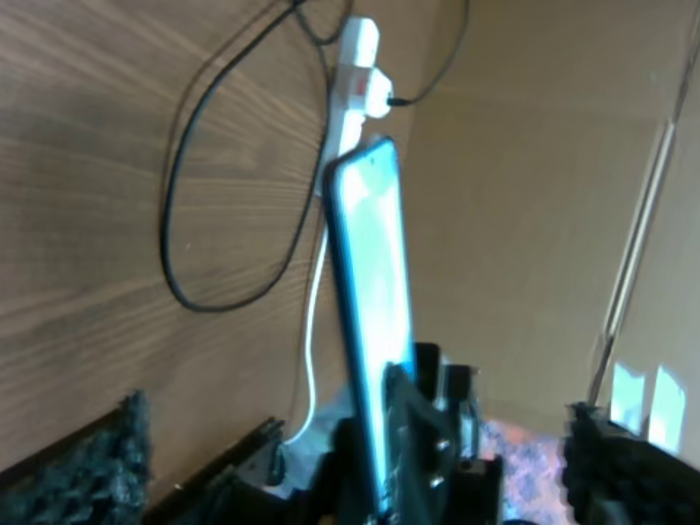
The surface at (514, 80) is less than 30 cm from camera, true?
no

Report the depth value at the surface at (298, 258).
55.9 cm.

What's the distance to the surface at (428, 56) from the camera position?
89.6 cm or so.

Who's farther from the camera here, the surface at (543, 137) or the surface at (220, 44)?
The surface at (543, 137), I'd say.

